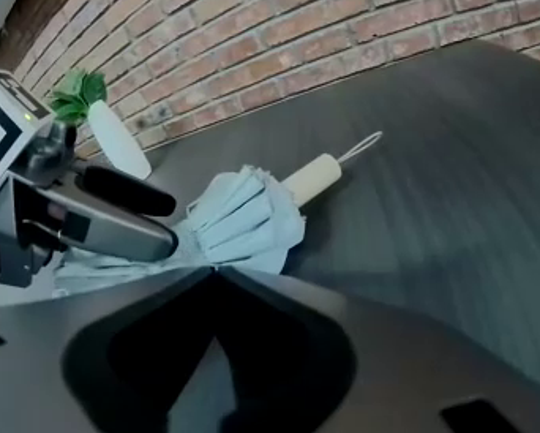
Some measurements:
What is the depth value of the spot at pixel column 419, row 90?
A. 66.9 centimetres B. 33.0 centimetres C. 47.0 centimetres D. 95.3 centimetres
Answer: B
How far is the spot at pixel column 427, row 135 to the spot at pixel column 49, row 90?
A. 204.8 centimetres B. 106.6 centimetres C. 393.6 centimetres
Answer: B
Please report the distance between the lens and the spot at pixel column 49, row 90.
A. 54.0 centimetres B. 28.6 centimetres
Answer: A
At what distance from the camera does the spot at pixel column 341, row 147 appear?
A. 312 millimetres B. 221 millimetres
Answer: A
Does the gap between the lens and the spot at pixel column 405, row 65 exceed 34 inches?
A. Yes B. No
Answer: B
